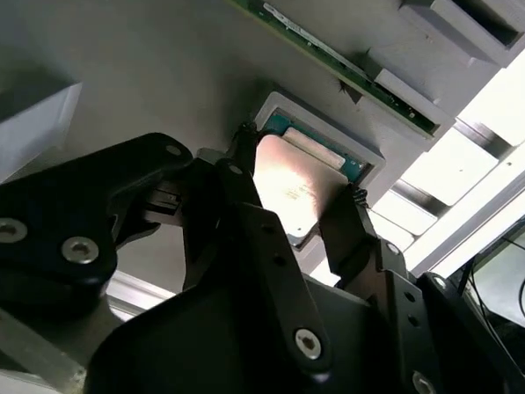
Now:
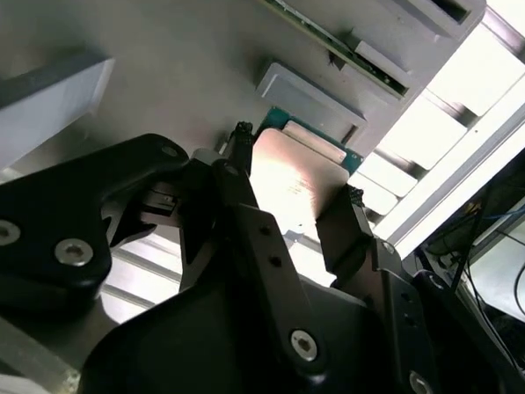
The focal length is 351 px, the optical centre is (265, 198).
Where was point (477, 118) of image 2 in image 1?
[512, 148]
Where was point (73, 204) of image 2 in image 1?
on the gripper
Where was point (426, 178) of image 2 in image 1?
[447, 214]
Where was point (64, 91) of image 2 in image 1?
[12, 132]
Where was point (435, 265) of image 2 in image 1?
hidden
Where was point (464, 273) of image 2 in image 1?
[469, 282]
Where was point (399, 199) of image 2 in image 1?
[417, 237]
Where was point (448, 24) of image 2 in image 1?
[491, 46]
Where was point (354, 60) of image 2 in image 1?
[373, 91]
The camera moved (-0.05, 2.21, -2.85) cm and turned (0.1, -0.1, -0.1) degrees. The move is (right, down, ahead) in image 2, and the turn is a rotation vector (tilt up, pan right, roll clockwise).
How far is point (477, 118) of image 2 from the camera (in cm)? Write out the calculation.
Same point in image 1: (512, 148)
Lens distortion: small
Corrected for the turn = (512, 148) rotated by (-0.1, 0.1, 0.1) degrees = (513, 149)
Parallax in x = 513 - 477 = 36 px
Pixels from centre = 513 - 265 = 248 px
Depth = (focal length * move right - pixels from centre * move ahead) / parallax = (351 * (-0.05) - 248 * (-2.85)) / 36 = (-17.55 - (-706.8)) / 36 = 689.25 / 36 = 19.1 cm
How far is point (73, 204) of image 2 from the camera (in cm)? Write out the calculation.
Same point in image 1: it moves with the camera, so can't triangulate
Depth by eye ~ 7.3 cm
